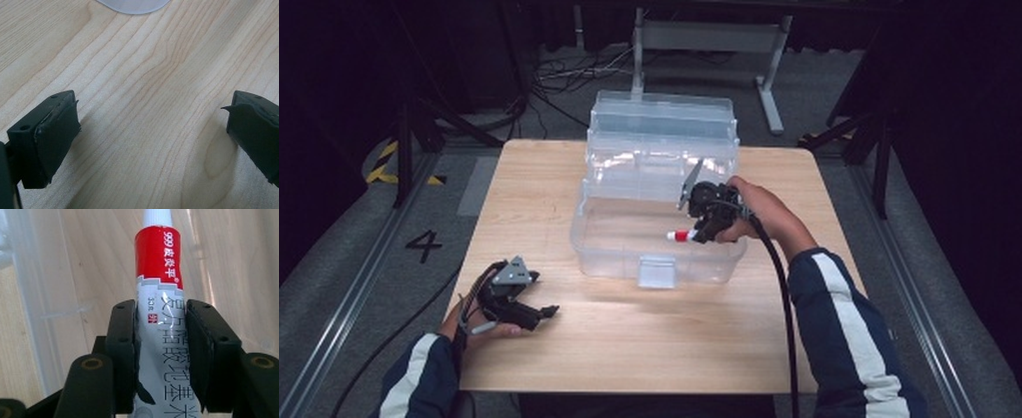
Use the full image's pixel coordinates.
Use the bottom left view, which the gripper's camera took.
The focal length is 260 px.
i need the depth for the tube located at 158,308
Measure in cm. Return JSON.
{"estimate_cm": 10}
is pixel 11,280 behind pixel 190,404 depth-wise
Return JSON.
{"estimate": true}
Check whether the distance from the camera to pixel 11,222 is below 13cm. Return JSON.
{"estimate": false}
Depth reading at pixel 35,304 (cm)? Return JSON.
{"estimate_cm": 19}
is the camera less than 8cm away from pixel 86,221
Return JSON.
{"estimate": false}
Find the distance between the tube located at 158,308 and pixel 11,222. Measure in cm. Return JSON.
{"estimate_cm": 15}
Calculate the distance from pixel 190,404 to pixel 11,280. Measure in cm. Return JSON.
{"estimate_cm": 16}
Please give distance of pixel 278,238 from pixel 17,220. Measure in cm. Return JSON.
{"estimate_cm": 20}
